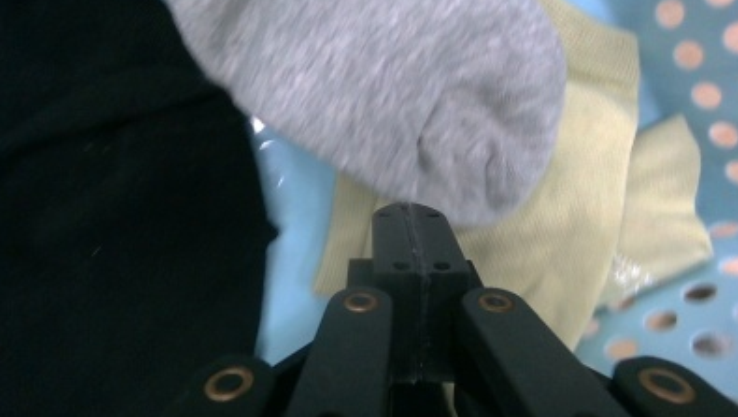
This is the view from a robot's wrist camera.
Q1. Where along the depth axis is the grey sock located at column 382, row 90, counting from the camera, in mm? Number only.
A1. 101

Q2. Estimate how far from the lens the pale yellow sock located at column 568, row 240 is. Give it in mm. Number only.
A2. 128

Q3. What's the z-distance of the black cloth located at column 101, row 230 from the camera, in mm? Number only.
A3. 117

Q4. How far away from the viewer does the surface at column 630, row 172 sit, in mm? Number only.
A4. 140

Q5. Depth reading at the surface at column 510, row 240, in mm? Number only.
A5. 133

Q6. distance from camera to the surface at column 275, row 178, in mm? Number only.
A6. 136

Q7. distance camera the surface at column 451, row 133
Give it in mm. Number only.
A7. 106

